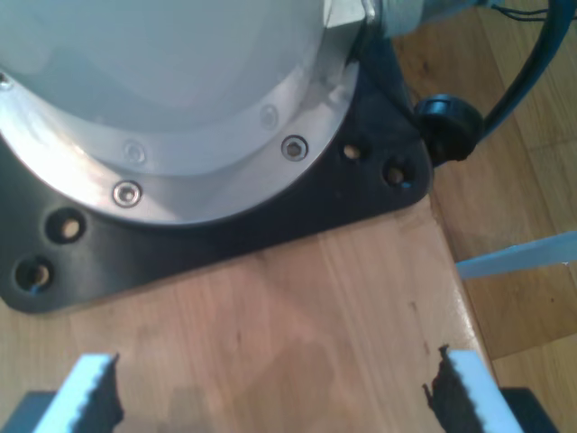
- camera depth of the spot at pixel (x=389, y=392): 18.5 cm.
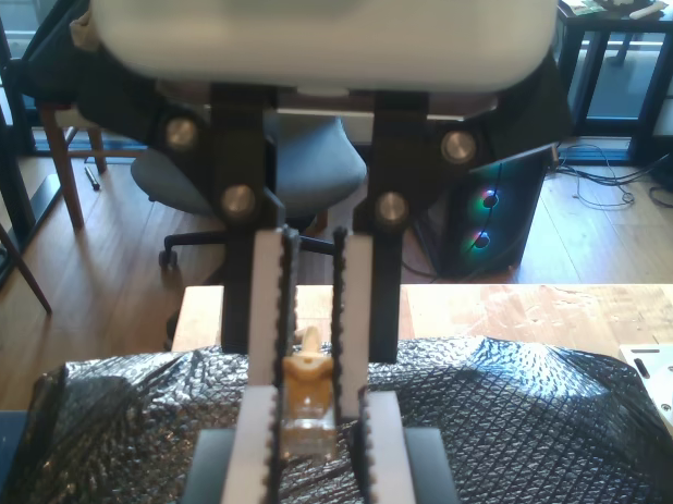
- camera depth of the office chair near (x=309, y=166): 137.7 cm.
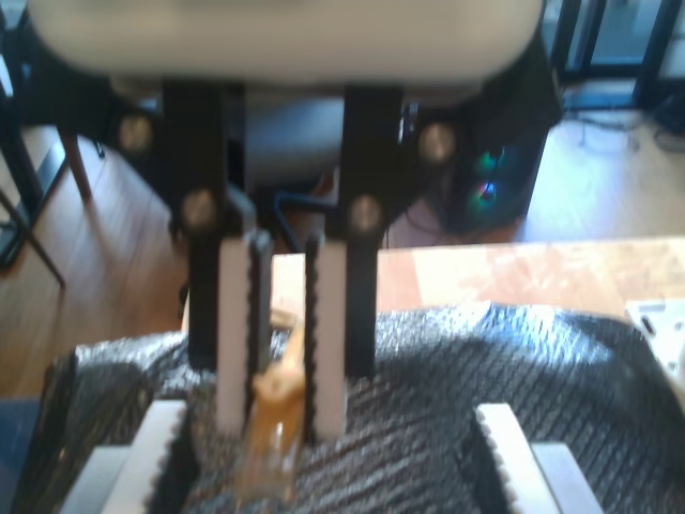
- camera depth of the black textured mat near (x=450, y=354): 50.8 cm.
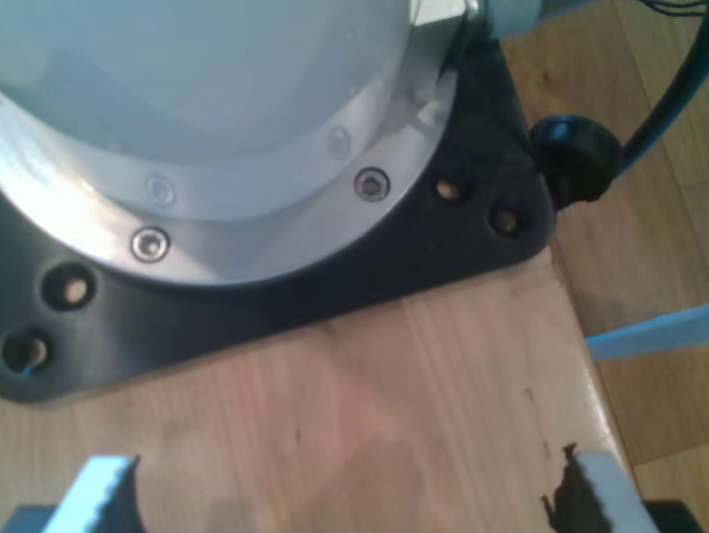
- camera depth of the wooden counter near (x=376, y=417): 18.4 cm.
